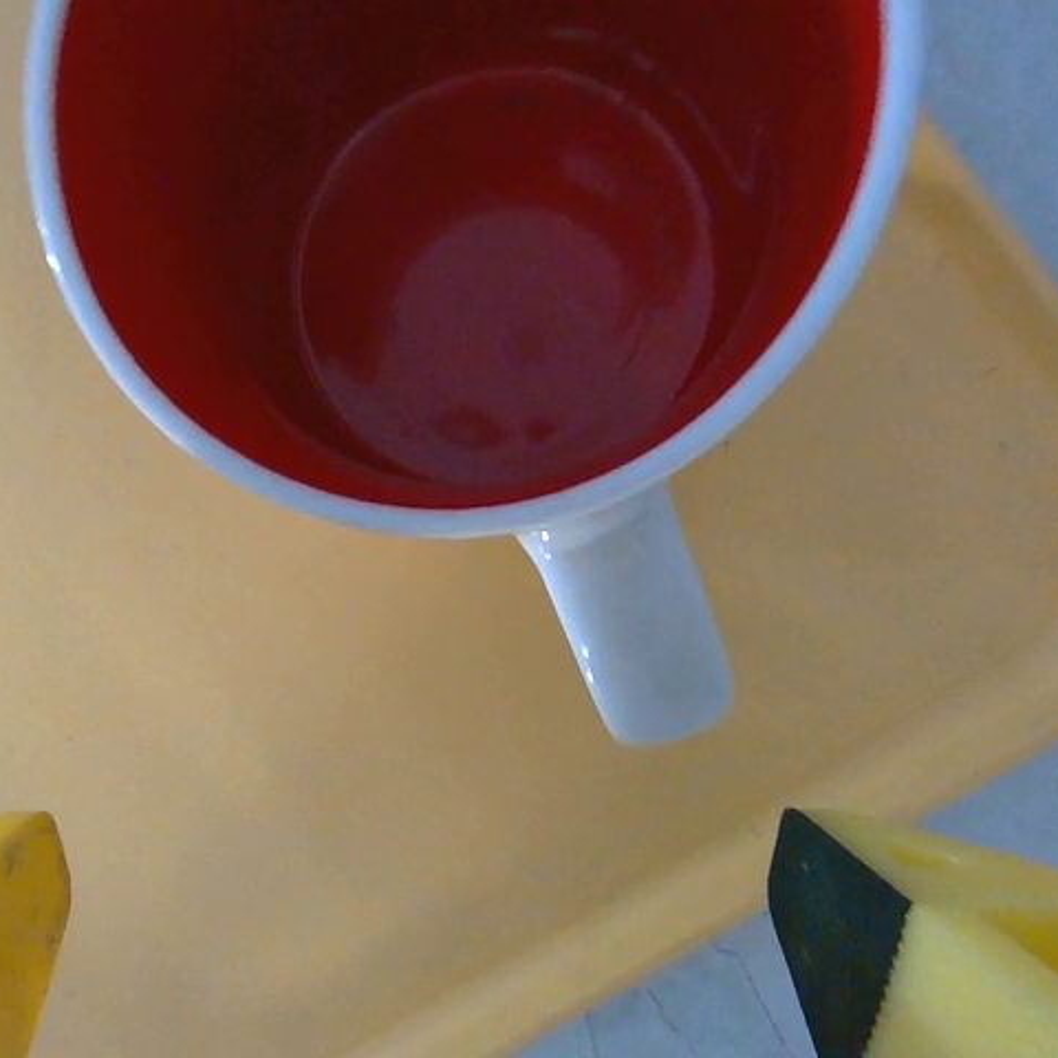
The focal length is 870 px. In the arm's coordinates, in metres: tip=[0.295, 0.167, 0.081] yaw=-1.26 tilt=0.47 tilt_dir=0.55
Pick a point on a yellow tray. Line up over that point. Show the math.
Yellow tray: at (360, 827)
Spot straight below the gripper: (463, 720)
Offset right in the picture ≈ -0.019 m
Offset up in the picture ≈ -0.021 m
Picture right, in the arm's axes = (cos(yaw), sin(yaw)) = (cos(-1.26), sin(-1.26)) = (0.306, -0.952)
Picture up, in the arm's axes = (-sin(yaw), cos(yaw)) = (0.952, 0.306)
Move = offset right × picture right + offset up × picture up = -0.019 × (0.306, -0.952) + (-0.021) × (0.952, 0.306) = (-0.026, 0.012) m
Target = tip + move = (0.295, 0.167) + (-0.026, 0.012) = (0.269, 0.179) m
Length of the move = √((-0.026)² + 0.012²) = 0.029 m
Lined up already (within 0.02 m)? 0.029 ≥ 0.02, so no
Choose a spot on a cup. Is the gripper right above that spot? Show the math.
Cup: at (439, 265)
Spot straight below the gripper: (463, 720)
Offset right in the picture ≈ -0.003 m
Offset up in the picture ≈ 0.083 m
Picture right, in the arm's axes = (cos(yaw), sin(yaw)) = (cos(-1.26), sin(-1.26)) = (0.306, -0.952)
Picture up, in the arm's axes = (-sin(yaw), cos(yaw)) = (0.952, 0.306)
Move = offset right × picture right + offset up × picture up = -0.003 × (0.306, -0.952) + 0.083 × (0.952, 0.306) = (0.078, 0.028) m
Target = tip + move = (0.295, 0.167) + (0.078, 0.028) = (0.373, 0.195) m
Length of the move = √(0.078² + 0.028²) = 0.083 m
Lined up (within 0.02 m)? 0.083 ≥ 0.02, so no
